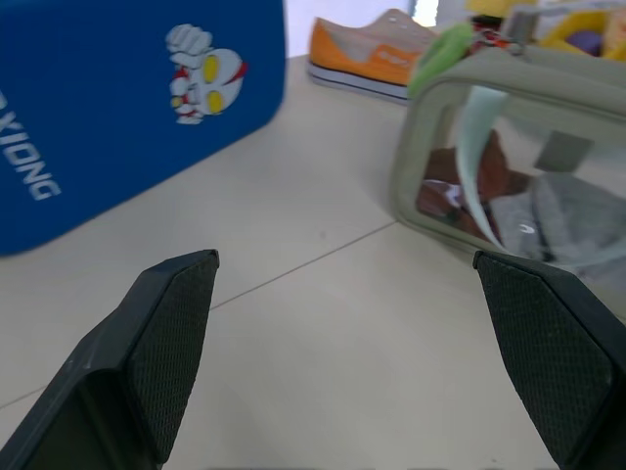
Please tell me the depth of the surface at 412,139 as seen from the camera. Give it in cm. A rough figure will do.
32 centimeters, roughly.
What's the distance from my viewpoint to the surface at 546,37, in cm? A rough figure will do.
I'd estimate 62 centimeters.
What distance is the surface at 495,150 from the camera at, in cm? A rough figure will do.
Its depth is about 30 centimeters.
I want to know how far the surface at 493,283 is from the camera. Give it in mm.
91 millimeters.
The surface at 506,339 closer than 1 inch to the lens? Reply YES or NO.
NO
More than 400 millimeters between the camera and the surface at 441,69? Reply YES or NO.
NO
